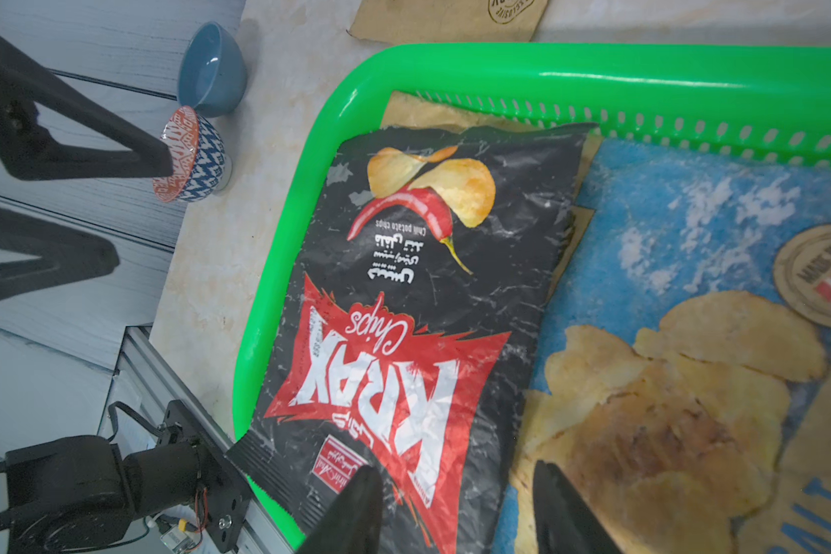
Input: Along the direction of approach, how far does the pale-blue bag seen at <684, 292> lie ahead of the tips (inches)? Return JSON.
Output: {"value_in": 1.3}
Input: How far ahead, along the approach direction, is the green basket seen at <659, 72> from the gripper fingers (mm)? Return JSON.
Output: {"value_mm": 78}
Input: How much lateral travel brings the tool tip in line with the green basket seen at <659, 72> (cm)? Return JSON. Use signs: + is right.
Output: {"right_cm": 7.2}
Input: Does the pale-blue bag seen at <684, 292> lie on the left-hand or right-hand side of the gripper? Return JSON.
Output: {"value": "right"}
